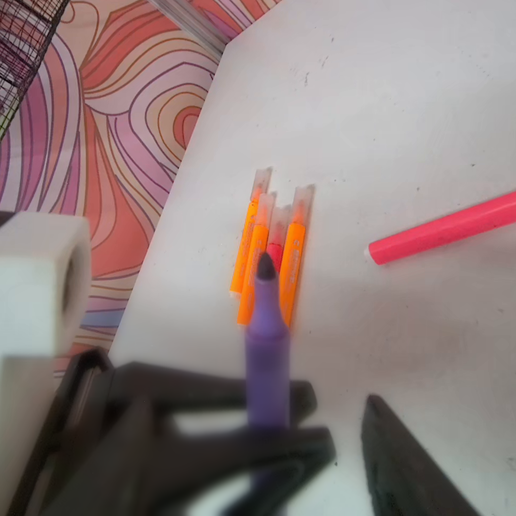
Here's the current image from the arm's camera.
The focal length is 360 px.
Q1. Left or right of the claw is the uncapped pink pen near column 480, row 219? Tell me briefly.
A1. Right!

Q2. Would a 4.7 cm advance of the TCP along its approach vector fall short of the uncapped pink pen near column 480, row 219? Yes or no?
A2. yes

